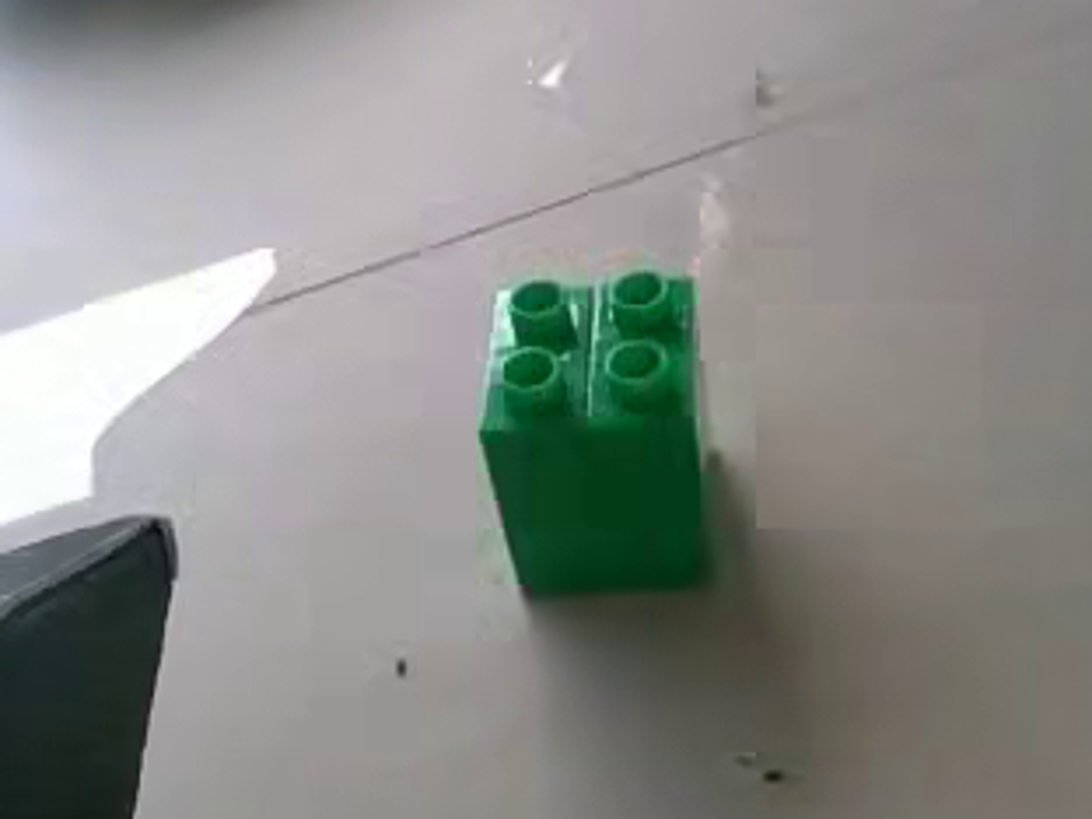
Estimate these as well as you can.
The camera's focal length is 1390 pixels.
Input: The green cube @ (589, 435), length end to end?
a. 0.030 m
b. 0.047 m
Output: b
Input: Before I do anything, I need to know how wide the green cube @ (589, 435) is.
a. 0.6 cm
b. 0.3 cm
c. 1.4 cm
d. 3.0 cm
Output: d
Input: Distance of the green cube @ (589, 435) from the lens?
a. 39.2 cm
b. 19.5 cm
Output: b
